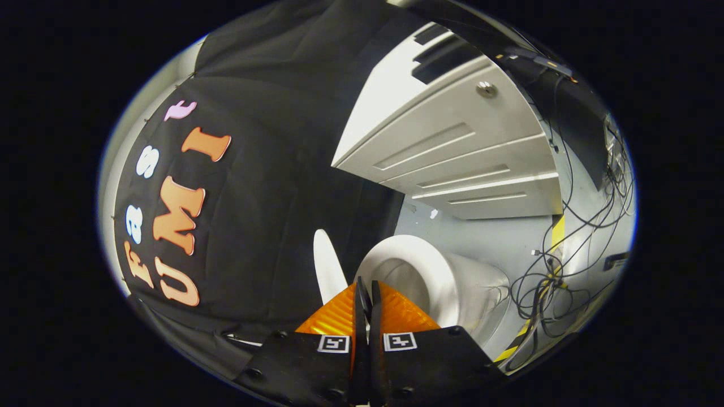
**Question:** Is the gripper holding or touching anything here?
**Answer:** I can't tell for sure; a white flat piece and a white cylinder are right by the orange fingertips, but no clear grip is visible.

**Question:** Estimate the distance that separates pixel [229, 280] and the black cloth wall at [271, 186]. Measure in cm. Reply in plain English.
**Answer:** distance from pixel [229, 280] to the black cloth wall at [271, 186] is roughly 63.5cm

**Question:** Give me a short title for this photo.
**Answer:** Fisheye gripper view of a lab

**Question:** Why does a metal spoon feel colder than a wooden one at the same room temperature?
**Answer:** Metal conducts heat away from your hand faster than wood does.

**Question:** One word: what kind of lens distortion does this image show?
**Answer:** Fisheye

